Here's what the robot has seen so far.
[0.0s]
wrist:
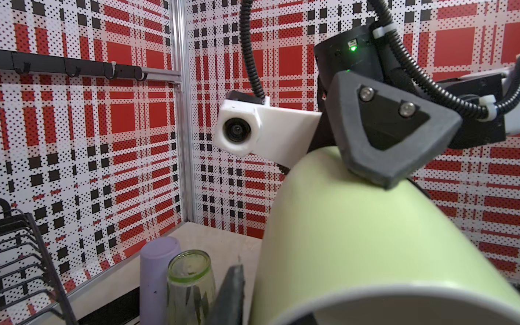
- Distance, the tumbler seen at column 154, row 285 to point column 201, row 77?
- A straight line from the tumbler seen at column 154, row 285 to point column 201, row 77 would be 57.4 centimeters long.
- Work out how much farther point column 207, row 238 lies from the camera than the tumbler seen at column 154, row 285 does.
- The additional distance from the camera to point column 207, row 238, beyond the tumbler seen at column 154, row 285, is 35.7 centimeters.
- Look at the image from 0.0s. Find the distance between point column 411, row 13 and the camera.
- Point column 411, row 13 sits 52.1 centimeters from the camera.
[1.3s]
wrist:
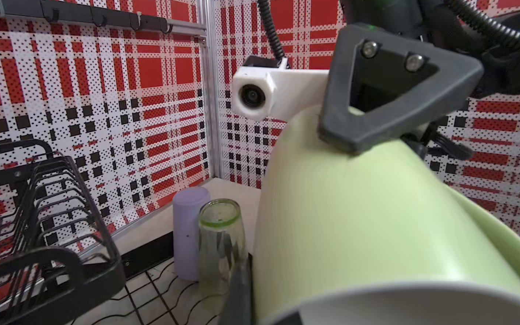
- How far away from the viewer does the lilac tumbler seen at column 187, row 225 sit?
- The lilac tumbler seen at column 187, row 225 appears at a camera distance of 41.7 centimeters.
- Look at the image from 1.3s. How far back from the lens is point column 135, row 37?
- The depth of point column 135, row 37 is 56.6 centimeters.
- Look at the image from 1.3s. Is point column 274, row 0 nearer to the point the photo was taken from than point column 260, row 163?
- Yes.
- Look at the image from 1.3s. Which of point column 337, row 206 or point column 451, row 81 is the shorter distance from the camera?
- Looking at point column 337, row 206 and point column 451, row 81, what sits nearer the lens is point column 337, row 206.
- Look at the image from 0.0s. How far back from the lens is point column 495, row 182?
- In camera coordinates, point column 495, row 182 has a depth of 54.4 centimeters.
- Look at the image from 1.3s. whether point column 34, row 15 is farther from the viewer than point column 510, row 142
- No.
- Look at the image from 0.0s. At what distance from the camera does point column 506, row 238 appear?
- The z-distance from the camera to point column 506, row 238 is 56.0 centimeters.
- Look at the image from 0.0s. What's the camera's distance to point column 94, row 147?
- The distance from the camera to point column 94, row 147 comes out to 58.9 centimeters.
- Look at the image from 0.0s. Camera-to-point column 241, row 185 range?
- The z-distance from the camera to point column 241, row 185 is 80.6 centimeters.
